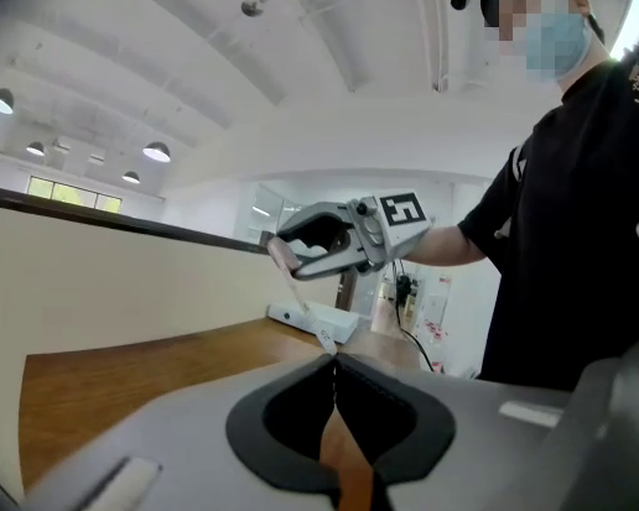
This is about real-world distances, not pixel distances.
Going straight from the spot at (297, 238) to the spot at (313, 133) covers 3.0 meters.
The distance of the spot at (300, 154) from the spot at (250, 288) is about 2.7 meters.
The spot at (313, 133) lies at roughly 2.6 meters from the camera.
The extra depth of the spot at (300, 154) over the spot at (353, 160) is 0.4 meters.
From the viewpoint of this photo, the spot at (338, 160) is 2.4 meters away.
